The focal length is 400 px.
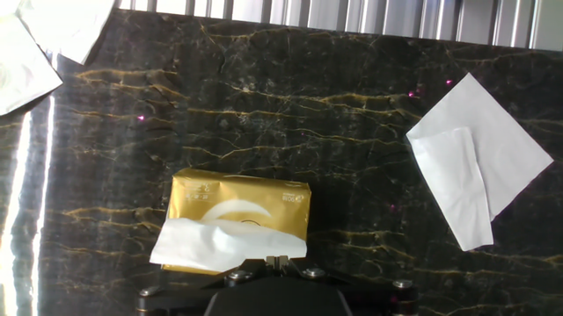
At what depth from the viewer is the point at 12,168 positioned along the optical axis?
16.72 inches

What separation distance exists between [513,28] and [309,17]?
0.706 ft

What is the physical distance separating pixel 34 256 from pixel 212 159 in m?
0.22

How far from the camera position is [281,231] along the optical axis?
0.37 m

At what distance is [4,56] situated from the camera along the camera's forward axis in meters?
0.41

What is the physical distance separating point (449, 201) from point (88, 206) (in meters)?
0.39

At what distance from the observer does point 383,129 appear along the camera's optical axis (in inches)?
16.67

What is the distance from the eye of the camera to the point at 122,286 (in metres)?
0.43

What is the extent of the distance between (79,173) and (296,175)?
9.08 inches

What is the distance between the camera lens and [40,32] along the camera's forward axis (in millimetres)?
416

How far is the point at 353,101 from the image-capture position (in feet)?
1.39

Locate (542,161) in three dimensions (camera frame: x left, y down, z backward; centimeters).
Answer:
(-27.5, 0.7, -42.5)

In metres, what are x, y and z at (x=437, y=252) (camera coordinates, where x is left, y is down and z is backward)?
(-0.165, 0.106, -0.429)

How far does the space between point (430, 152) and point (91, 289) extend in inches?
15.47

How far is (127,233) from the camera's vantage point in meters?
0.43

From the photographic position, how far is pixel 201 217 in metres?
0.37

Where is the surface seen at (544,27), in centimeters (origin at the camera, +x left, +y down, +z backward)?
(-27.6, -13.4, -42.0)

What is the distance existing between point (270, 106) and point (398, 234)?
195 millimetres
